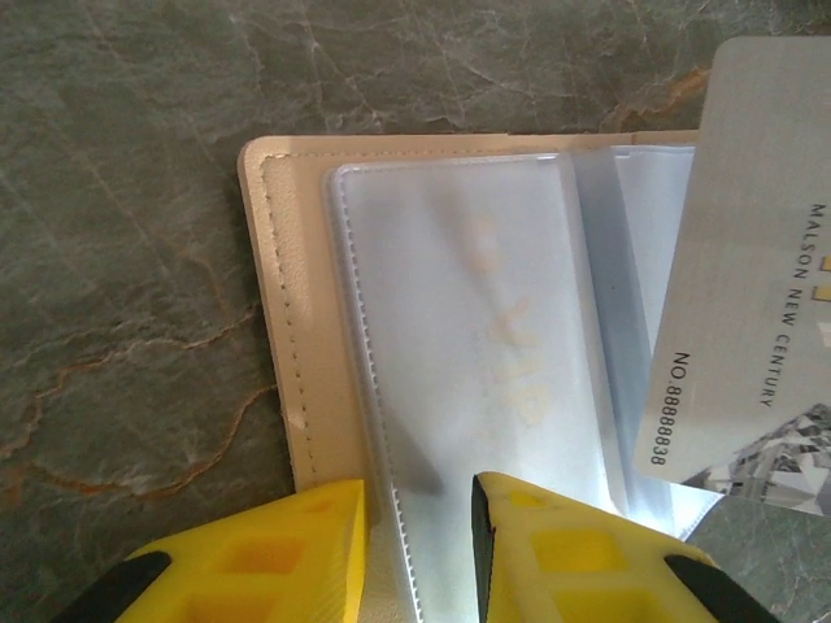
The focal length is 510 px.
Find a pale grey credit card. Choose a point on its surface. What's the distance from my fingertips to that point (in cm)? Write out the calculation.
Where the fingertips would meet: at (415, 501), depth: about 9.4 cm
Pale grey credit card: at (760, 261), depth: about 9.3 cm
Forward = object depth - fingertip depth = 9.3 - 9.4 = -0.1 cm
Right of the fingertips: about 6.4 cm
Down from the fingertips: about -4.4 cm
Distance = sqrt(forward^2 + right^2 + down^2) = sqrt((-0.1)^2 + 6.4^2 + (-4.4)^2) = 7.8 cm
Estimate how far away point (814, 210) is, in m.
0.09
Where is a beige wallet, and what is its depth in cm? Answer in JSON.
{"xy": [291, 323], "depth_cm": 8.4}
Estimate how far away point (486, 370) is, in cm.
10.1
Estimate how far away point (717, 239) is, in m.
0.10
